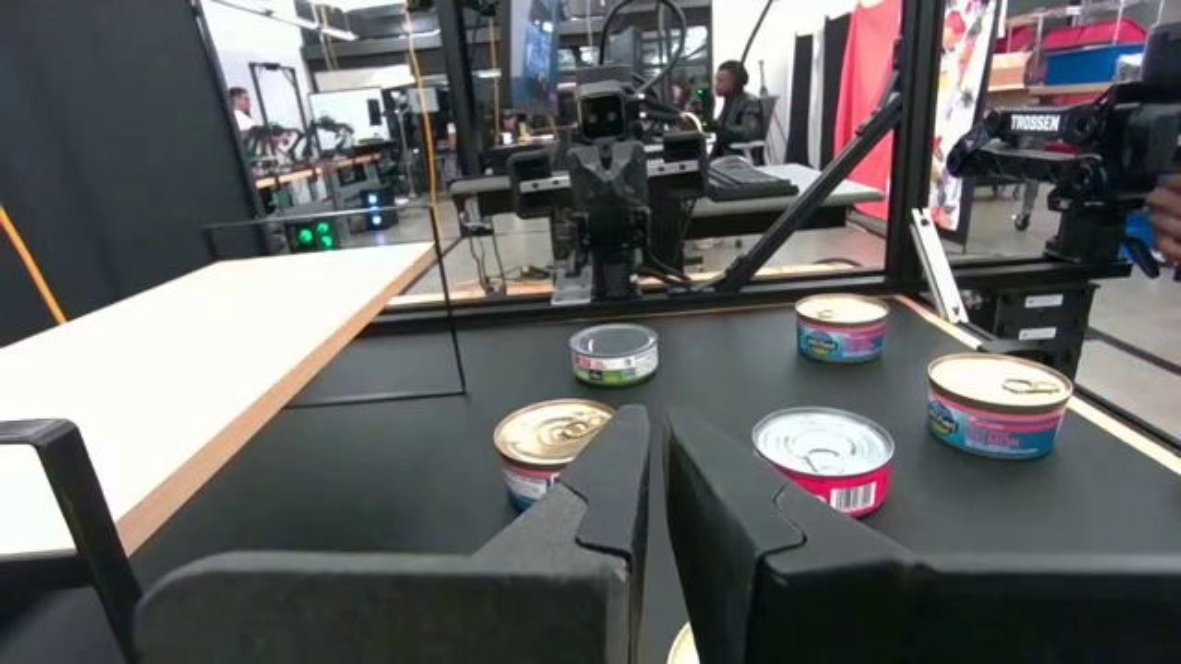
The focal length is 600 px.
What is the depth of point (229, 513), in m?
0.435
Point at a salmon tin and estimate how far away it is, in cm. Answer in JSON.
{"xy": [838, 320], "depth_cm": 58.5}
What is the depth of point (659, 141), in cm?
59.2
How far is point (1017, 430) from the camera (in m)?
0.403
